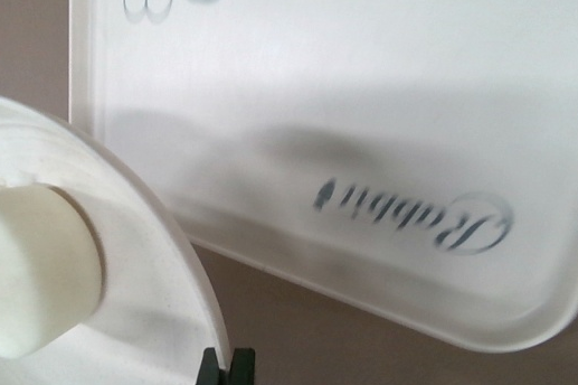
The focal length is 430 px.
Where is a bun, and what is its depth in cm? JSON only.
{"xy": [27, 266], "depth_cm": 15.5}
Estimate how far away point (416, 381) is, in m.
0.21
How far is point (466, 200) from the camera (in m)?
0.18
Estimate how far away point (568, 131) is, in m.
0.16
